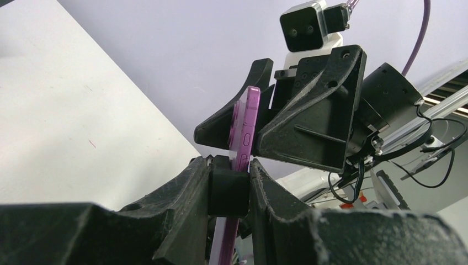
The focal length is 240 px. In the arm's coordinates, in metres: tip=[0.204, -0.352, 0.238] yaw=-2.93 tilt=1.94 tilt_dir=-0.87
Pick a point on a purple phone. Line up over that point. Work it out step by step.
Purple phone: pixel (246, 107)
Going straight down, the gripper lands at: (229, 161)
Gap right in the image ≈ -0.020 m (measured in the arm's xy plane; from this camera angle, the point appears right of the landing spot)
Gap up in the image ≈ -0.001 m
Image right, in the arm's axes = (cos(yaw), sin(yaw)) = (cos(-2.93), sin(-2.93)) = (-0.978, -0.210)
Image up, in the arm's axes = (-sin(yaw), cos(yaw)) = (0.210, -0.978)
Move = gap right * image right + gap up * image up = -0.020 * (-0.978, -0.210) + (-0.001) * (0.210, -0.978) = (0.019, 0.005) m
New position = tip + move = (0.204, -0.352) + (0.019, 0.005) = (0.223, -0.347) m
Distance to move = sqrt(0.019^2 + 0.005^2) = 0.01965 m
Lined up before moving (within 0.02 m)? 0.01965 < 0.02, so yes
